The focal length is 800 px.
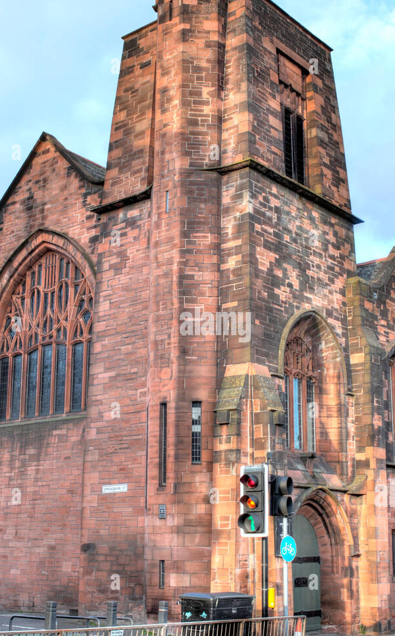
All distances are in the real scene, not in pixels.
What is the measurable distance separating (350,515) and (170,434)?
216 inches

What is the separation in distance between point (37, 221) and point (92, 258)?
3.02m

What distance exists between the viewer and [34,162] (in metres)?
25.0

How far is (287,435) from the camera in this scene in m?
19.1

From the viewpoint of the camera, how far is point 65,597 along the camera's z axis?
65.5 ft

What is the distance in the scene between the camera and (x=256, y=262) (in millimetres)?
18336

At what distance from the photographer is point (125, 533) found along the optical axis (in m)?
18.3

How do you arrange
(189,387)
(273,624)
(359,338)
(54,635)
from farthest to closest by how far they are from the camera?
(359,338), (189,387), (273,624), (54,635)

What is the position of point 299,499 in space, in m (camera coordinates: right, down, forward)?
(2.32, 4.11, 17.97)

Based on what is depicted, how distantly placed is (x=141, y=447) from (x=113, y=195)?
6.77m

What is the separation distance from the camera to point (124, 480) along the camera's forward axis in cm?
1868

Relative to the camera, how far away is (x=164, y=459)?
17440mm

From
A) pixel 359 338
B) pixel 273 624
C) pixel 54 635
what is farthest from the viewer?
pixel 359 338

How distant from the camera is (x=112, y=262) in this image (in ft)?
67.9

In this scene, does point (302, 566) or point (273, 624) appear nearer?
point (273, 624)

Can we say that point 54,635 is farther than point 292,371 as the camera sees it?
No

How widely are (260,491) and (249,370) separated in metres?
5.52

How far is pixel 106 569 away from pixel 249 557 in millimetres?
4045

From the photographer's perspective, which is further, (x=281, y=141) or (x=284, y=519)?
(x=281, y=141)

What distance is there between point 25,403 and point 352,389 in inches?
369

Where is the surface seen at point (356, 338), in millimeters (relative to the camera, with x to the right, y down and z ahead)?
(4228, 554, 21222)

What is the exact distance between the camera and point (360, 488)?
65.2 ft

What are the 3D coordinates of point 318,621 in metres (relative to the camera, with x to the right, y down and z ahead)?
(2.92, 7.30, 18.90)
